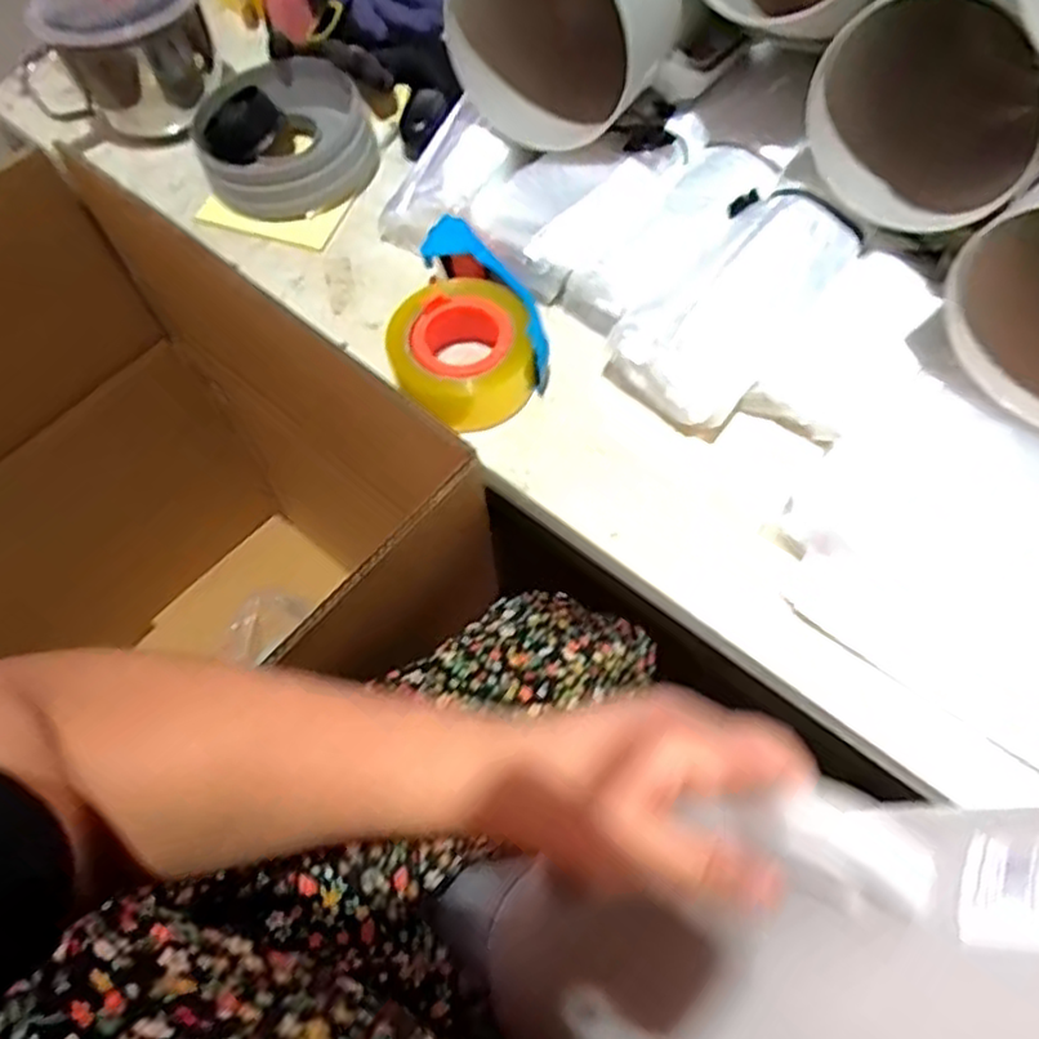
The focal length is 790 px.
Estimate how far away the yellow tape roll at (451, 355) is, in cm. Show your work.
Opposite edges: (459, 278), (459, 433)
True size ≈ 11.8 cm
Apparent size = 433 - 278 = 155 px
Depth = focal length * true size / apparent size = 790 * 11.8 / 155 = 60.1 cm
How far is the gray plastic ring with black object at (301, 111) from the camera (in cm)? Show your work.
Opposite edges: (191, 136), (376, 136)
True size ≈ 16.7 cm
Apparent size = 376 - 191 = 185 px
Depth = focal length * true size / apparent size = 790 * 16.7 / 185 = 71.3 cm
